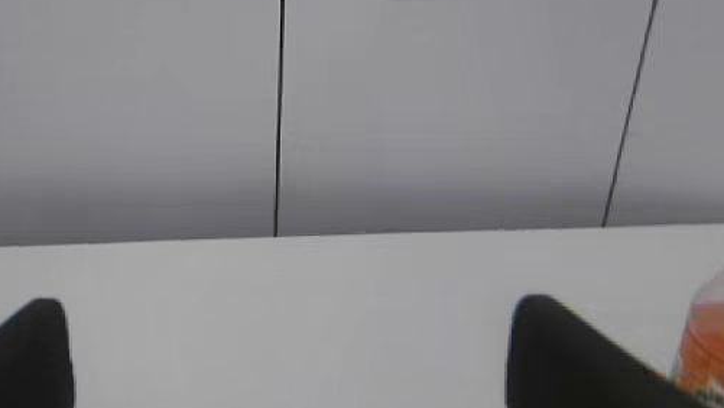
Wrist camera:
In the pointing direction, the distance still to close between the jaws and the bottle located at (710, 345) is 153mm.
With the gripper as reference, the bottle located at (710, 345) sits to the right.
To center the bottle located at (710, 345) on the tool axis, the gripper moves 180mm right and 113mm down.
